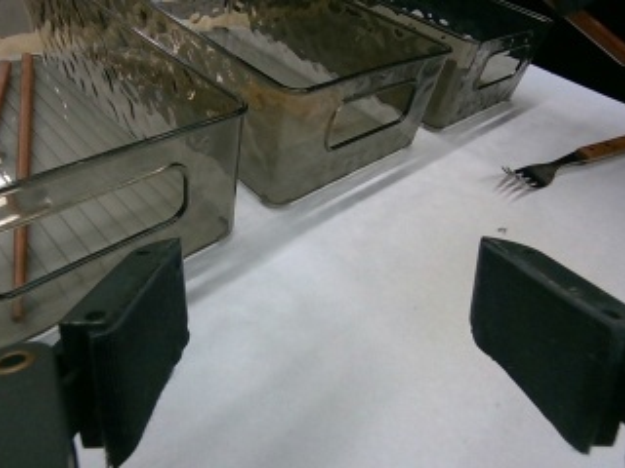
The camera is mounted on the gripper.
Q: So how far away from us is the spot at pixel [485, 318] in this picture?
A. 0.045 m
B. 0.096 m
C. 0.207 m
A: B. 0.096 m
Q: Determine whether the spot at pixel [18, 131] is positioned at a distance of less than 0.4 m from the camera.
A. No
B. Yes
A: B. Yes
Q: Which is closer to where the photo was taken from, the spot at pixel [563, 229] or the fork at [606, 151]?
A. the fork at [606, 151]
B. the spot at pixel [563, 229]
A: B. the spot at pixel [563, 229]
